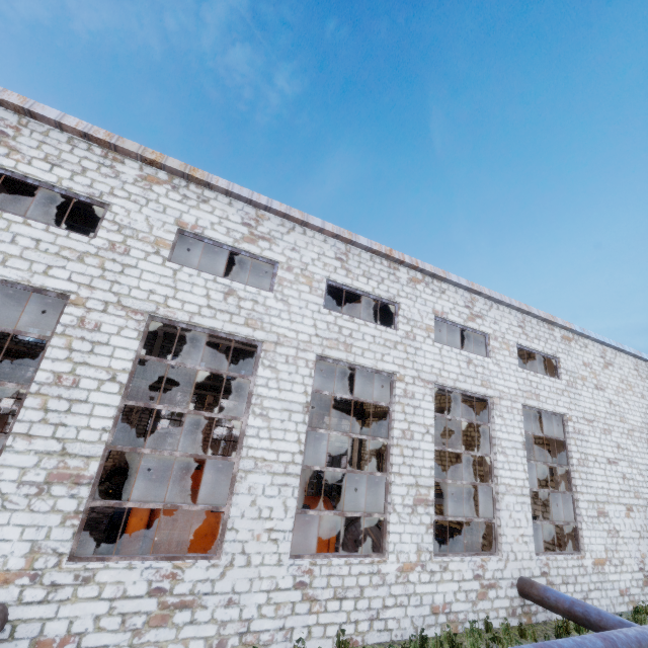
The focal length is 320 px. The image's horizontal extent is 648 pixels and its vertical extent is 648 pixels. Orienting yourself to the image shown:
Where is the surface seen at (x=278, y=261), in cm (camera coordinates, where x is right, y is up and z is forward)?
(-136, 189, 981)

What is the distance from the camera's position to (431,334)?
11.7m

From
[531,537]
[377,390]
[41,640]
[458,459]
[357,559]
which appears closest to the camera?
[41,640]

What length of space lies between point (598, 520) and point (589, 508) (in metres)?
0.65

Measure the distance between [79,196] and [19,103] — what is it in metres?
2.36

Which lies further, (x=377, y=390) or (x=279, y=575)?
(x=377, y=390)

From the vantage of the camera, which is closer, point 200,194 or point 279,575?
point 279,575

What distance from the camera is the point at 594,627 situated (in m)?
8.51

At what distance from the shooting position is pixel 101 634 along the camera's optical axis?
6062 mm

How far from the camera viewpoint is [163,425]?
40.0 metres

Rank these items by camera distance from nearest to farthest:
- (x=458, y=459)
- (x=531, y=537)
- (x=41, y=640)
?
(x=41, y=640)
(x=531, y=537)
(x=458, y=459)

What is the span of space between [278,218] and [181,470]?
1650 centimetres

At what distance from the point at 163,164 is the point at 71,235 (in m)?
2.98

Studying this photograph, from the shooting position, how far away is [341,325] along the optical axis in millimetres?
10172

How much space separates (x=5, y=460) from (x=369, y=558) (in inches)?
336

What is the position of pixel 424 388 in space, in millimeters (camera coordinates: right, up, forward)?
(3401, -2170, 10938)

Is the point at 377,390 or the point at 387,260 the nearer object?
the point at 387,260

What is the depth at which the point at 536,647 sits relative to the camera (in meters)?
6.35

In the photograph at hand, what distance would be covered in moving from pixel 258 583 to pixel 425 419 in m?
6.43

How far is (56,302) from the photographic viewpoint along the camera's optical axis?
7.84m

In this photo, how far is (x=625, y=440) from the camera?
15.3m

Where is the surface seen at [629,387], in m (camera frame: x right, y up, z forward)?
(15.80, -3.27, 16.77)

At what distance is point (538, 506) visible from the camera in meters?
14.7
